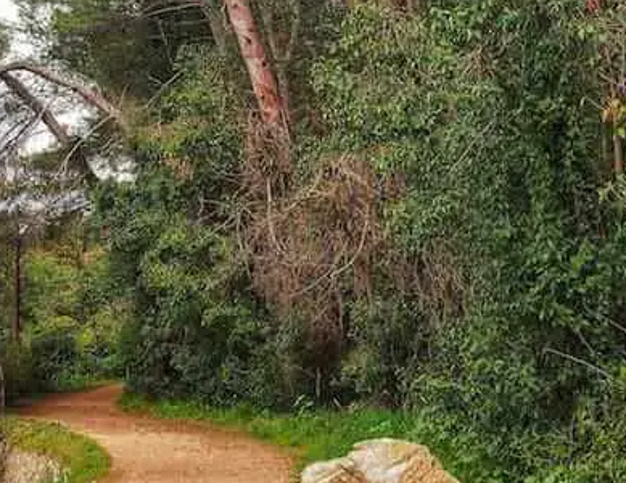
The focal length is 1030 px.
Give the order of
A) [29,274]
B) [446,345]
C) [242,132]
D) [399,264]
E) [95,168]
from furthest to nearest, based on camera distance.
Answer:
1. [29,274]
2. [95,168]
3. [242,132]
4. [399,264]
5. [446,345]

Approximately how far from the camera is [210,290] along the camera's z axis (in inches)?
682

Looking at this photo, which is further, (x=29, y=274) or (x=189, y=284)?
(x=29, y=274)

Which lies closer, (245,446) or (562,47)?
(562,47)

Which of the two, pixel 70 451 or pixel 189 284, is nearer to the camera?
pixel 70 451

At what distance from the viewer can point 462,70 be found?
8792mm

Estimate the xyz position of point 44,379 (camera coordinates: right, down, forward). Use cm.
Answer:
(-670, 343, 2640)

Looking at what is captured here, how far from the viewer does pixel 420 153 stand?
985cm

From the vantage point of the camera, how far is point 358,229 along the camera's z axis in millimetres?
14146

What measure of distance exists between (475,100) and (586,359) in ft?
7.86

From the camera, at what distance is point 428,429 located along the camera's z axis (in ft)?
31.5

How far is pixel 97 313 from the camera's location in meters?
30.8

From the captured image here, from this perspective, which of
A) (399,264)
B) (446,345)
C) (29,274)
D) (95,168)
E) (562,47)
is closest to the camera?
(562,47)

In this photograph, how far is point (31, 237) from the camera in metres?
24.4

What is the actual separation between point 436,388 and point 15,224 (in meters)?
15.3

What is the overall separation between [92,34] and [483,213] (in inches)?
539

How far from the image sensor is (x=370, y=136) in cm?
1092

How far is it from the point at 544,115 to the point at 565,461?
286 cm

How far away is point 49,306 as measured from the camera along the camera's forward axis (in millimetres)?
30333

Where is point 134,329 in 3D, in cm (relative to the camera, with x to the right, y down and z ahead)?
(-349, 172, 2056)

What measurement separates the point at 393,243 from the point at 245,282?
13.7 feet

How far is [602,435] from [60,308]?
25.1 meters

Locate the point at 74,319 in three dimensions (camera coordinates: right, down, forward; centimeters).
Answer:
(-705, 231, 3125)
